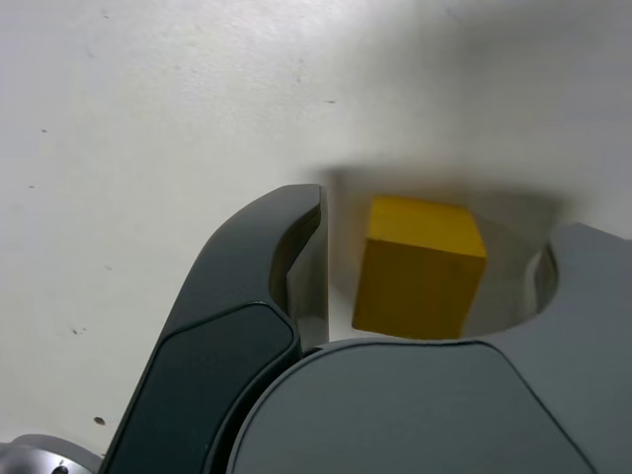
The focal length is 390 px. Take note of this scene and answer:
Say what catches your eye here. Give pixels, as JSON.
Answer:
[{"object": "yellow cube", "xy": [420, 272]}]

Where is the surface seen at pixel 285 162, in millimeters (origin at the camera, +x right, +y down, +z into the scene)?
(-11, -31, 159)

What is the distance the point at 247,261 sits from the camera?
8.6cm

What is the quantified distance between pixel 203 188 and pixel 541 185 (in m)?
0.14

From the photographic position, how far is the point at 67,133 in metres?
0.17

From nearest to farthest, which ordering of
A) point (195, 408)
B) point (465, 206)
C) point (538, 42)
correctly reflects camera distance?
point (195, 408) → point (538, 42) → point (465, 206)

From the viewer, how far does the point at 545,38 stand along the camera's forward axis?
12.1cm

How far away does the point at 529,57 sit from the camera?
12.5 centimetres

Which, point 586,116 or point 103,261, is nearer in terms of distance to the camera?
point 586,116

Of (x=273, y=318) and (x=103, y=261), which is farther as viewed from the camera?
(x=103, y=261)

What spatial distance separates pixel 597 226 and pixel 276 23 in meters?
0.14

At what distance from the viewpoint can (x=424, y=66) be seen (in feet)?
0.43

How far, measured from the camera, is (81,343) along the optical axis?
24.3 cm

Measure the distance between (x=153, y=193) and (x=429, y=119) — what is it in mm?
124

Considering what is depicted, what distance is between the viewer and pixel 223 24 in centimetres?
13.6

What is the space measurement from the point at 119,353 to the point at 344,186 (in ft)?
0.60

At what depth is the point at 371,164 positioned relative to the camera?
6.05 inches

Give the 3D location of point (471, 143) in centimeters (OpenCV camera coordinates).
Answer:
(5.9, -3.5, 14.2)
